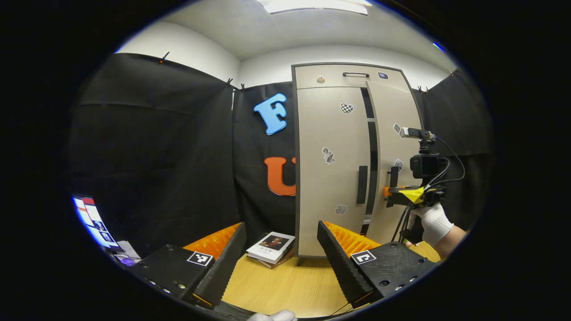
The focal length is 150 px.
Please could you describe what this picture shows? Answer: It is a fisheye view past two black and orange gripper jaws towards a pale cabinet in a black-curtained area, with a gloved hand near a second gripper device on the right.
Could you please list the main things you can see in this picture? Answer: I can see a pale cabinet with stickers, black curtains, a blue letter and a red-orange letter, a small stack of books, gripper jaws and a gloved hand by another device.
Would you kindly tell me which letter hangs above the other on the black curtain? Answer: The blue letter F is above the red-orange letter U.
How far off is the point at [352, 156] from whoever took this picture (millimetres)? Answer: Roughly 444 millimetres.
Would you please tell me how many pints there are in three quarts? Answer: There are six pints in three quarts.
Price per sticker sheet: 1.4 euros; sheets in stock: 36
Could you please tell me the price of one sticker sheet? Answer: One sticker sheet costs 1.4 euros.
Tell me the distance from the viewpoint to the spot at [290, 162]. Use millimetres. Answer: I'd say 956 millimetres.
